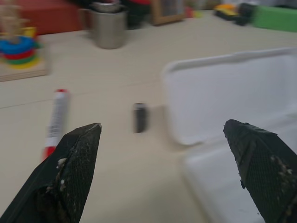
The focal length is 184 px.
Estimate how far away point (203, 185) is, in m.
0.181
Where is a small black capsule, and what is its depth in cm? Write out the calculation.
Position in the image: (140, 116)
Opposite edges: (141, 103), (141, 132)
Span in pixels = 132 - 103 = 29 px
Actual span ≈ 3.7 cm
Depth = focal length × actual span / span in pixels = 184 × 3.7 / 29 = 23.5 cm
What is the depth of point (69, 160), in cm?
6.4
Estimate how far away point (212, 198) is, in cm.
17.2
